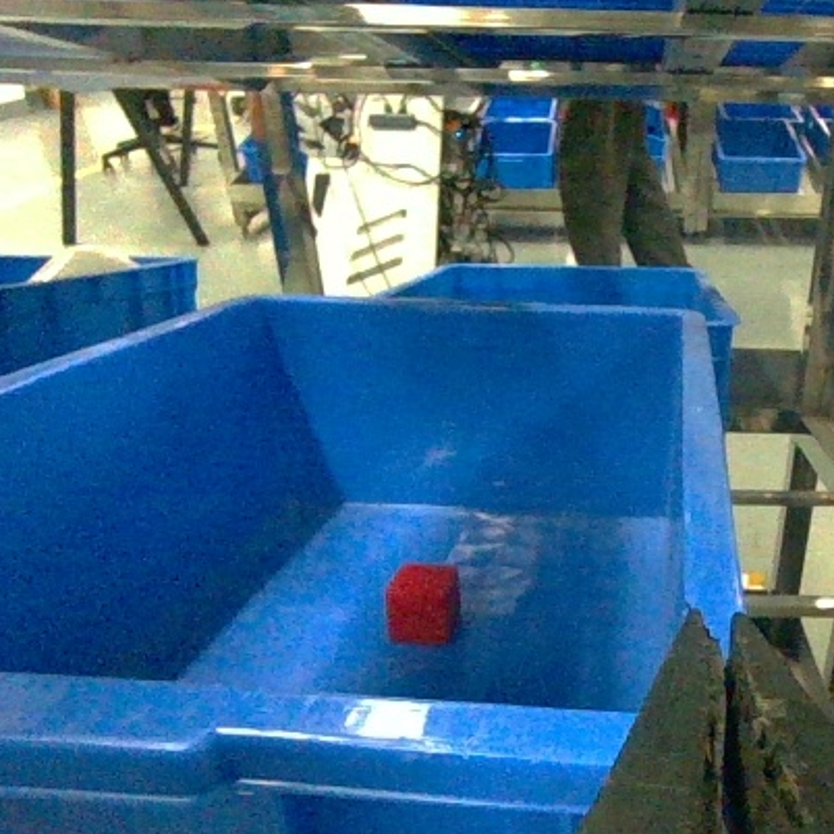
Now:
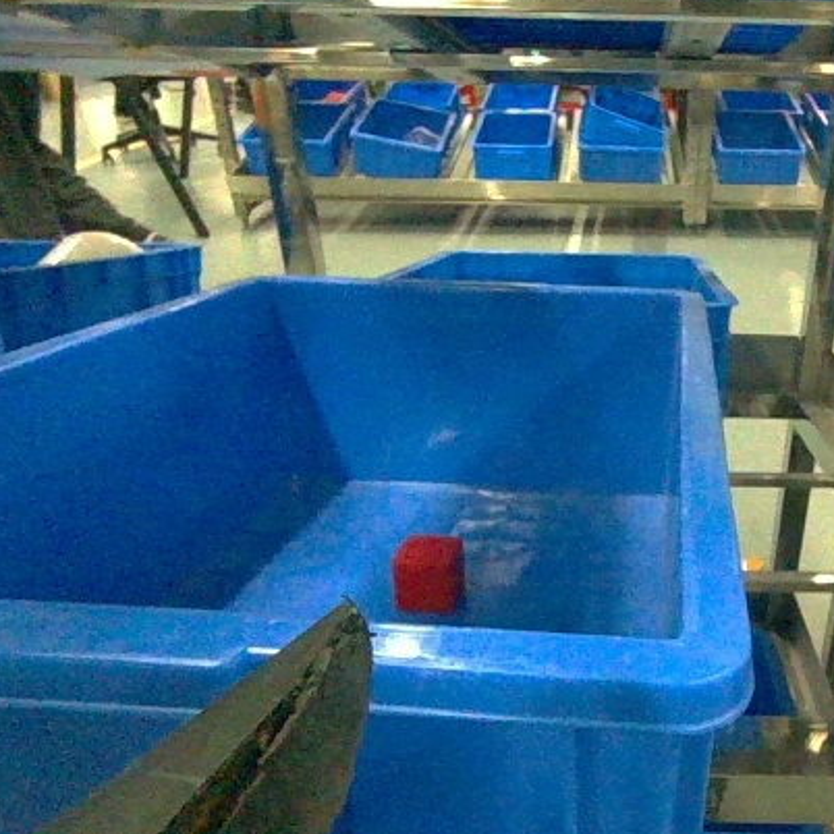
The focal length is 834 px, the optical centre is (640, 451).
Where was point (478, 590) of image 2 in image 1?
[473, 620]
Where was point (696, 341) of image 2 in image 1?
[697, 364]
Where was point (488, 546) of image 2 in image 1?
[485, 573]
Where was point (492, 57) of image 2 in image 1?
[490, 71]
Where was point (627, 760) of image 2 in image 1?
out of view
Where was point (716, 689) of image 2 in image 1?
hidden
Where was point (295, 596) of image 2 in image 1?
[286, 626]
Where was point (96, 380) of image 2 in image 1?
[80, 407]
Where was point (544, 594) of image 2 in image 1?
[542, 624]
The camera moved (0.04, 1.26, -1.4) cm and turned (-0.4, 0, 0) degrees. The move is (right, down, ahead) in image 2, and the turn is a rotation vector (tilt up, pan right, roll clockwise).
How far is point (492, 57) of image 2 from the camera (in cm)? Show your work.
In image 1: (490, 71)
Lens distortion: small
With the camera's turn undone = (490, 71) rotated by (0.4, 0, 0) degrees = (490, 64)
Parallax in y = 64 - 57 = 7 px, too small to triangulate
Estimated depth ≈ 76.5 cm
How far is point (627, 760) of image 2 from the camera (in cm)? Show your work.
In image 1: out of view, so can't triangulate
Estimated depth ≈ 21.0 cm
